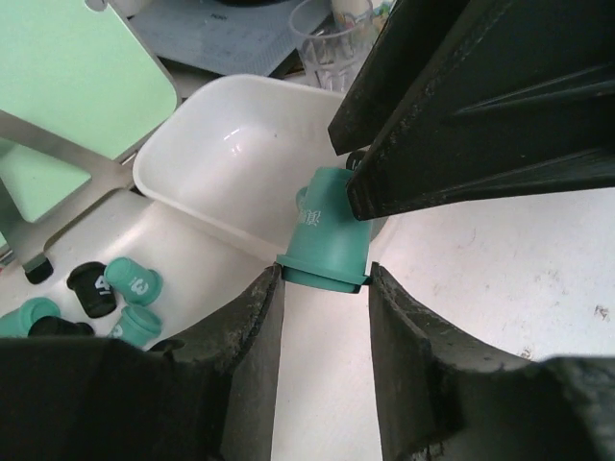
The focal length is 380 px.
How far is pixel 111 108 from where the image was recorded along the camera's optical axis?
358 millimetres

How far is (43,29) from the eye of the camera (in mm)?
322

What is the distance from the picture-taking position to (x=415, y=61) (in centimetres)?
14.6

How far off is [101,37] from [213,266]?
0.235 meters

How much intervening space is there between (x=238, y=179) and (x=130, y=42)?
0.537 ft

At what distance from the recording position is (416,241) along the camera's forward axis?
316 millimetres

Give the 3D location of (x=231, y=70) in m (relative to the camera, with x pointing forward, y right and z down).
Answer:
(0.415, -0.085, -0.179)

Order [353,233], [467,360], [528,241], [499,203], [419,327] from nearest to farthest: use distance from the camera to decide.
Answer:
[467,360]
[419,327]
[353,233]
[528,241]
[499,203]

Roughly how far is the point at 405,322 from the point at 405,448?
0.091 feet

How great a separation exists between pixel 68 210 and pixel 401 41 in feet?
1.140

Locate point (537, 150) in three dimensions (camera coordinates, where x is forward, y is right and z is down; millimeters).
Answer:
(93, 57, -20)

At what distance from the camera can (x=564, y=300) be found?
0.269 meters

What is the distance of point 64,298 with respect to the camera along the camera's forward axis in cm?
35.1

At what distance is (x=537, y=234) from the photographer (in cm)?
29.9

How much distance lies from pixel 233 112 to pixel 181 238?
149mm

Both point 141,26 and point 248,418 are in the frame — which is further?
point 141,26

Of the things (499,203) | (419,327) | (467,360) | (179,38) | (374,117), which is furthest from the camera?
(179,38)

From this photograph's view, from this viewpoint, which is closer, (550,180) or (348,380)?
(550,180)

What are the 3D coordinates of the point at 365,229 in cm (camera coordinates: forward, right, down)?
(13.4, 2.0, -0.1)

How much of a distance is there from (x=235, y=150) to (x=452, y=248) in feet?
0.802

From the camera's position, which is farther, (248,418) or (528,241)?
(528,241)

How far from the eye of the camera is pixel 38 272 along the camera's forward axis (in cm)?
36.1

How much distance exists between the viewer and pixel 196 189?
1.273ft
